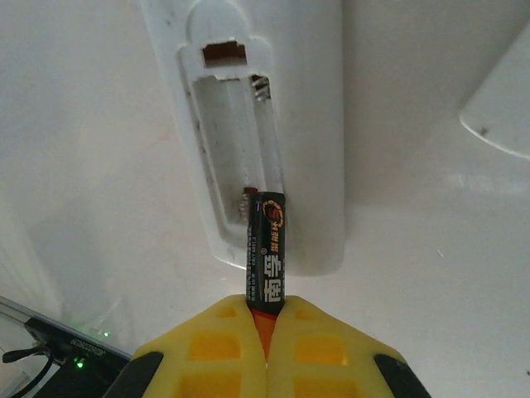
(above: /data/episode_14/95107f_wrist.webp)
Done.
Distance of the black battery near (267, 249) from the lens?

0.083 metres

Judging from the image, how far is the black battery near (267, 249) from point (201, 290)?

0.105 metres

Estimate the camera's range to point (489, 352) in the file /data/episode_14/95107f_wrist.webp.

0.117 metres

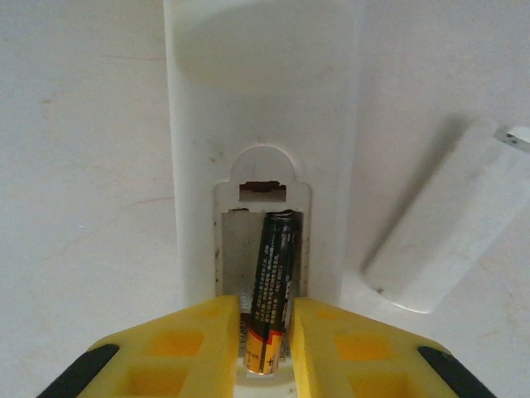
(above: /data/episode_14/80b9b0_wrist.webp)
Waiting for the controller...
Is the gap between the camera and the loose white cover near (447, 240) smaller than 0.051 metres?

no

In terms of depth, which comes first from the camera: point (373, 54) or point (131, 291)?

point (373, 54)

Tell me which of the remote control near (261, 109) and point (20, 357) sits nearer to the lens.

the remote control near (261, 109)

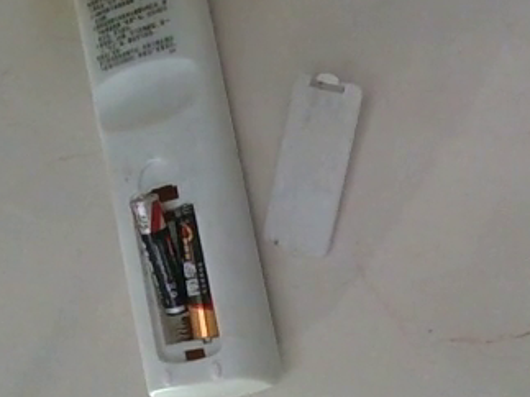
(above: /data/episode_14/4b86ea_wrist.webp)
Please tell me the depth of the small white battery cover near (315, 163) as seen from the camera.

0.219 metres

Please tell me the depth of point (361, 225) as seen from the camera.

0.219 metres

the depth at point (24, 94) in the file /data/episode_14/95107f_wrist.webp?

0.142 metres

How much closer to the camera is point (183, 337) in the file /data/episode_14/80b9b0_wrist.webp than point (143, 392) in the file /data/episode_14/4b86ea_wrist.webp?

0.179 metres

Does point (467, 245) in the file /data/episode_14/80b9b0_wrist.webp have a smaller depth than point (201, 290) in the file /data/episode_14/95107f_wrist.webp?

yes

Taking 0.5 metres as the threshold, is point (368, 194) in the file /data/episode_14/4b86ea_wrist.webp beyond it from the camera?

no

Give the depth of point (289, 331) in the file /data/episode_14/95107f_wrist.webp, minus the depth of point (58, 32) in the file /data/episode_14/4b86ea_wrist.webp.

-0.196 metres

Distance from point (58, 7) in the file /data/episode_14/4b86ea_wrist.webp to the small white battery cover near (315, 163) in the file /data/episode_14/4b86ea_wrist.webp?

0.128 metres

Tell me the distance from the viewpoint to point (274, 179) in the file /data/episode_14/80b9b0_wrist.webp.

0.080 metres

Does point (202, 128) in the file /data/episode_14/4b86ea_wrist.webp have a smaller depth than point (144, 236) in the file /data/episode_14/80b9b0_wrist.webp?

no

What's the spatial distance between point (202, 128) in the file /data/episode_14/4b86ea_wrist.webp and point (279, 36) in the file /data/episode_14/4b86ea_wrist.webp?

0.043 metres

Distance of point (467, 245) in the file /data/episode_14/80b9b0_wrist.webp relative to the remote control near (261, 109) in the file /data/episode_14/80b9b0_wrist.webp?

0.072 metres

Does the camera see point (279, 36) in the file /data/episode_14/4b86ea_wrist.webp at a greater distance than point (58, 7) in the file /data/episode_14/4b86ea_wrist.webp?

no

